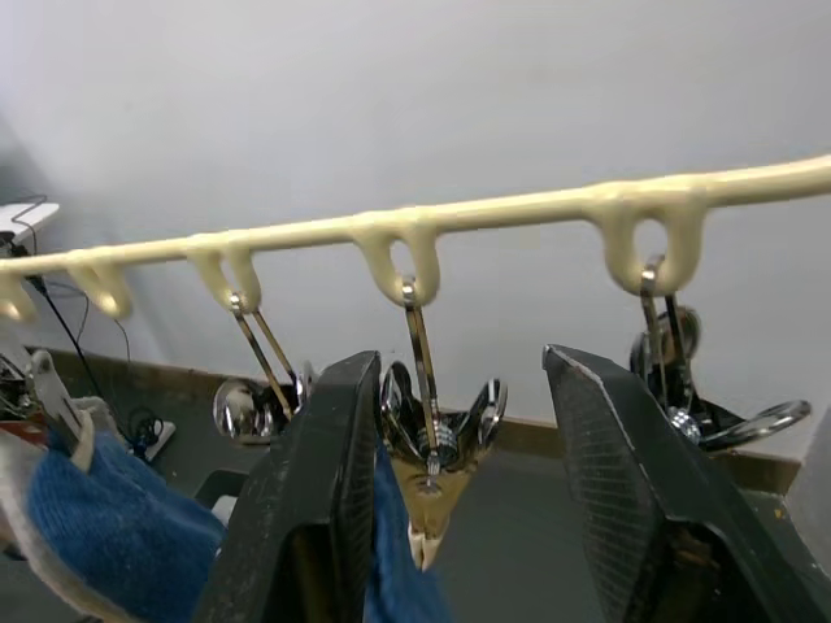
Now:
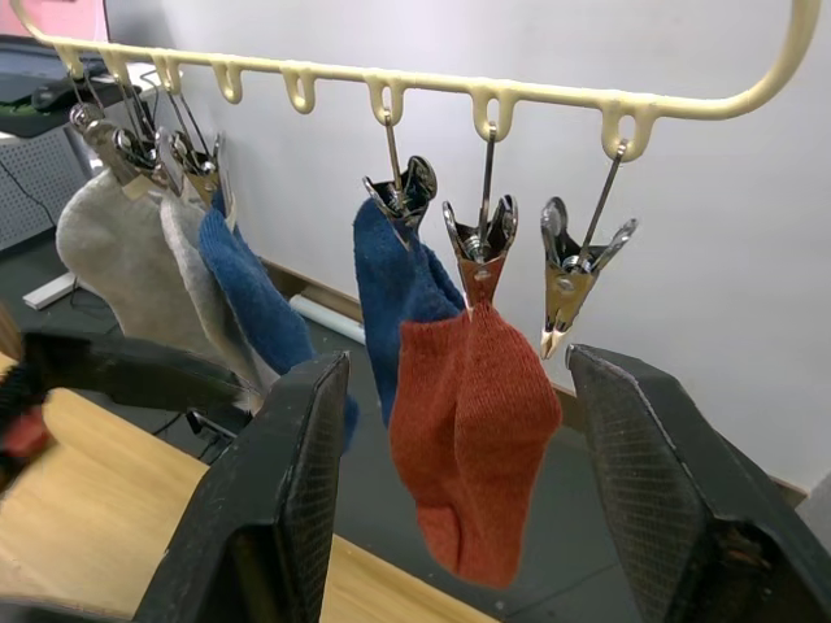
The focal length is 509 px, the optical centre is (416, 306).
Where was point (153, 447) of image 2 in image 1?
out of view
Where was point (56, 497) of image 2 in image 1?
out of view
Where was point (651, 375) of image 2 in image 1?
on the gripper
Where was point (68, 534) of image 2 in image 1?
out of view
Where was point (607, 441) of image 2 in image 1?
on the gripper
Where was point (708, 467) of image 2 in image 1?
on the gripper
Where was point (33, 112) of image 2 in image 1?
out of view
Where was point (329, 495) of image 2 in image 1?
on the gripper
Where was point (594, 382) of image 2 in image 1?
on the gripper
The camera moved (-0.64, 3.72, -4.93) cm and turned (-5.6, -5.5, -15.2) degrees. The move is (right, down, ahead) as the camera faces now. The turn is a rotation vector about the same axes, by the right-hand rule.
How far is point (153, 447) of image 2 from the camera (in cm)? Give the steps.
Match in image 1: out of view, so can't triangulate
Estimated depth ≈ 36.7 cm
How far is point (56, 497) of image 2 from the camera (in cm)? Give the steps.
Match in image 1: out of view, so can't triangulate
Estimated depth ≈ 33.7 cm
